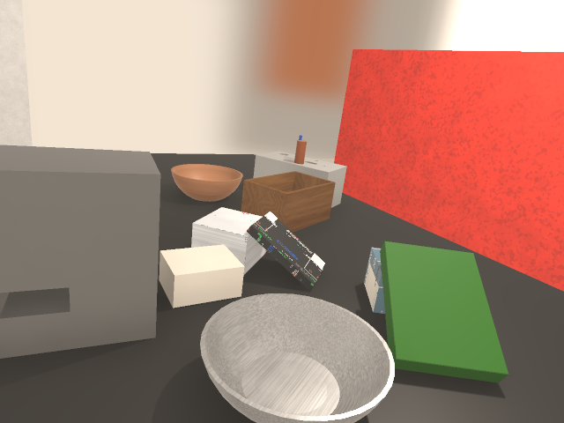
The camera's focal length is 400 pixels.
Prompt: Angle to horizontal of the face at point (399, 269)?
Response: Approx. 28 degrees

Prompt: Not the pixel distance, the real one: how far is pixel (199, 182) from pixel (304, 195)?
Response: Approx. 6.6 inches

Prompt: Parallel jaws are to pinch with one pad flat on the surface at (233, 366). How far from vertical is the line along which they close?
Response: Approx. 38 degrees

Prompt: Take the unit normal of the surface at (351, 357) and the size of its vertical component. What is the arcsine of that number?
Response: Approx. 43 degrees

